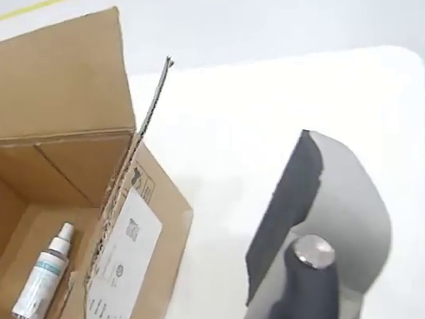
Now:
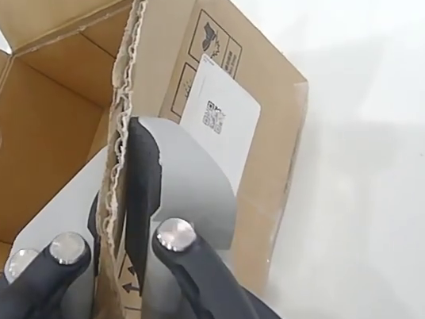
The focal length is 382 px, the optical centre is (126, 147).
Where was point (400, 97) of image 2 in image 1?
hidden
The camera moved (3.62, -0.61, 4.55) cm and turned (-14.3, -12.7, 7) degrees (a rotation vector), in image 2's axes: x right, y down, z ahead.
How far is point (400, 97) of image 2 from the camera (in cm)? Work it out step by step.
Same point in image 1: hidden, so can't triangulate
Estimated depth ≈ 29.2 cm
